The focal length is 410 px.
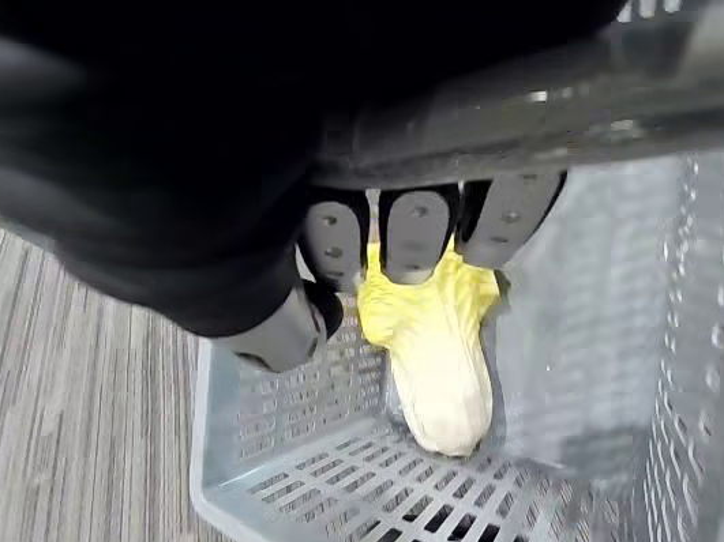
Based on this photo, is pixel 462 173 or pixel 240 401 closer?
pixel 462 173

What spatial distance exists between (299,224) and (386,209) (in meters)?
0.026

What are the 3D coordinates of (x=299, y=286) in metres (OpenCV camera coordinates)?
(-0.014, 0.003, 0.089)

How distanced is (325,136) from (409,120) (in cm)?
1.3

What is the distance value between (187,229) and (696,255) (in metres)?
0.231

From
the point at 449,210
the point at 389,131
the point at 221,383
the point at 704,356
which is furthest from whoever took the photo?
the point at 221,383

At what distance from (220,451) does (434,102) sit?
0.881ft

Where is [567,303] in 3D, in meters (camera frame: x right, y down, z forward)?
(0.157, 0.025, 0.321)

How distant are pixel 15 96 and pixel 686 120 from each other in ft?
0.238

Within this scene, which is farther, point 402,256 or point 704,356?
point 704,356

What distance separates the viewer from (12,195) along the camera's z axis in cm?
5.2

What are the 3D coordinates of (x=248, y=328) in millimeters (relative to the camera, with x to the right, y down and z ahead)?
(-24, 12, 85)

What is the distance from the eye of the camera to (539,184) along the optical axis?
3.30 inches

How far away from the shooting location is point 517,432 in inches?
13.05

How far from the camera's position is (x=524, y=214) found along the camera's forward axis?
0.304ft

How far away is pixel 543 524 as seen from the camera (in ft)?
0.771

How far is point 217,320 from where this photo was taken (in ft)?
0.255

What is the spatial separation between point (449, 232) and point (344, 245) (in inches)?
0.96

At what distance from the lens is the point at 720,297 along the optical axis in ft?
0.480

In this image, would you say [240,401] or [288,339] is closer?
[288,339]

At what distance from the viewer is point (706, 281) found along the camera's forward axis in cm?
17.0

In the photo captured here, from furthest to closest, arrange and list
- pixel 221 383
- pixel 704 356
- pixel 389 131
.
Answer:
pixel 221 383
pixel 704 356
pixel 389 131

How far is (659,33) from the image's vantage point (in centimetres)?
4.8
